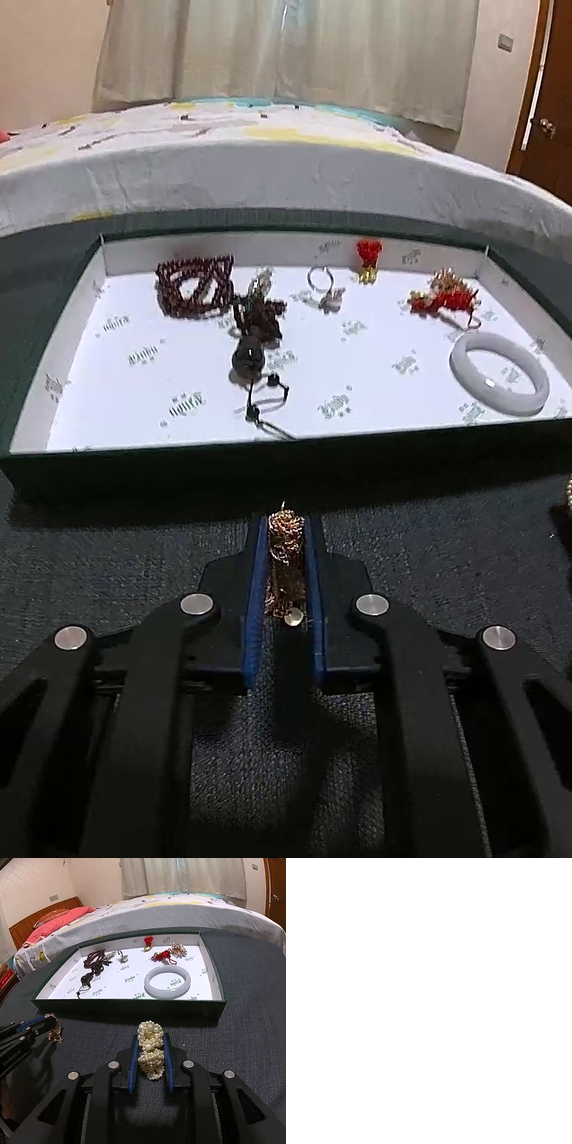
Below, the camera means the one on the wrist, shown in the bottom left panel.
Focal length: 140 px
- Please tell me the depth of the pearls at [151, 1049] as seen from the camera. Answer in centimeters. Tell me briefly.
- The range from the camera to the pearls at [151, 1049] is 10.2 cm.
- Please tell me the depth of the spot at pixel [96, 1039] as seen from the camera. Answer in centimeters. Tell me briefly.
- The range from the camera to the spot at pixel [96, 1039] is 15.6 cm.
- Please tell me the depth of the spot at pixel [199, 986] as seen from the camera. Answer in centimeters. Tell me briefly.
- The range from the camera to the spot at pixel [199, 986] is 17.9 cm.
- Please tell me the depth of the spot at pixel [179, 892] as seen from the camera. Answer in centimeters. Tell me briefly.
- The range from the camera to the spot at pixel [179, 892] is 123.8 cm.
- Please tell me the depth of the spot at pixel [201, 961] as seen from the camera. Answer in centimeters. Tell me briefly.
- The range from the camera to the spot at pixel [201, 961] is 22.1 cm.
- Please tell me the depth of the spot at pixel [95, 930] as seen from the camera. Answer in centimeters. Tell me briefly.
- The range from the camera to the spot at pixel [95, 930] is 53.0 cm.
